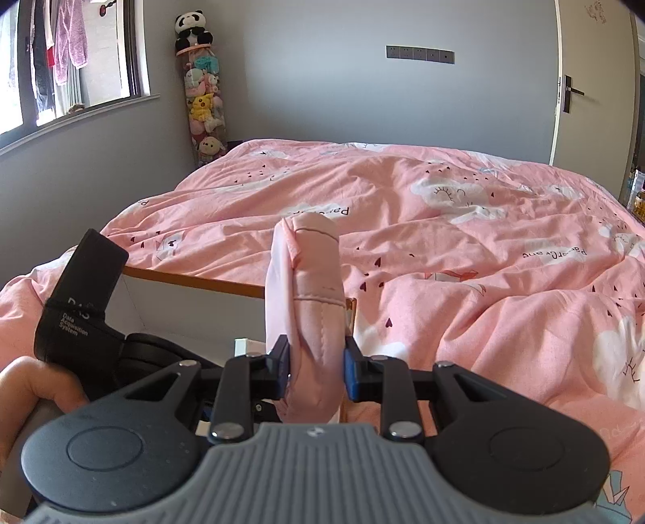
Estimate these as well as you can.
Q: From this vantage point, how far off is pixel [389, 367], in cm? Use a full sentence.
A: From the viewpoint of this photo, pixel [389, 367] is 9 cm away.
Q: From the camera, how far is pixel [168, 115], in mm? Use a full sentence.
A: In this image, the depth of pixel [168, 115] is roughly 1712 mm.
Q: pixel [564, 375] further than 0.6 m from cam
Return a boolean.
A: false
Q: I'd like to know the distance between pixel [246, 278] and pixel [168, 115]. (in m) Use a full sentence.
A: Pixel [246, 278] and pixel [168, 115] are 1.91 m apart.
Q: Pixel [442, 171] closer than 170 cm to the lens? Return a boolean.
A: true
